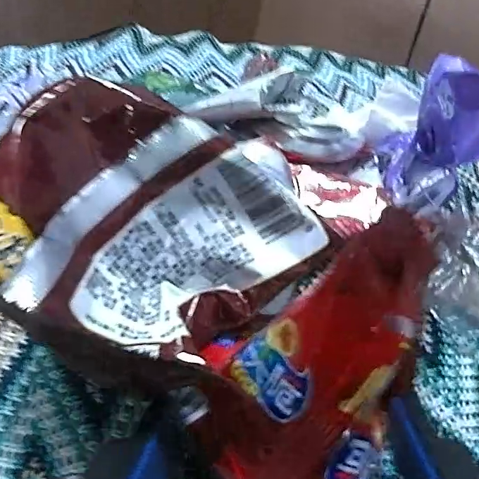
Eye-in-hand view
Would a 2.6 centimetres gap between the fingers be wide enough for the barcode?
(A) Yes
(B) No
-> A
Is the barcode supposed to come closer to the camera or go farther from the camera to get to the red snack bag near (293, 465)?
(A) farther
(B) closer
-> B
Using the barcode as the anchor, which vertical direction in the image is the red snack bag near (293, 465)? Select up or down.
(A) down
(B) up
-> A
